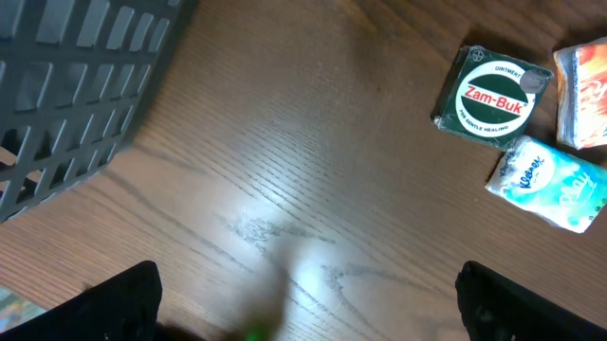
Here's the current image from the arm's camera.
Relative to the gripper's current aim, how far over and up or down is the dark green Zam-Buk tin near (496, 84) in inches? 5.6 inches right, 1.2 inches up
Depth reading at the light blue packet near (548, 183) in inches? Roughly 9.2 inches
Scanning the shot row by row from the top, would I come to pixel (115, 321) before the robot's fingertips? No
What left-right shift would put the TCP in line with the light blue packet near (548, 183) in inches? 7.3 inches right
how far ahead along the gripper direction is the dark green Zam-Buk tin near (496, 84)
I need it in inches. Roughly 6.3 inches
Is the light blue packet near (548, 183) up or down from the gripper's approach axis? Down
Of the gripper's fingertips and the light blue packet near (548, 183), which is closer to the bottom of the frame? The gripper's fingertips
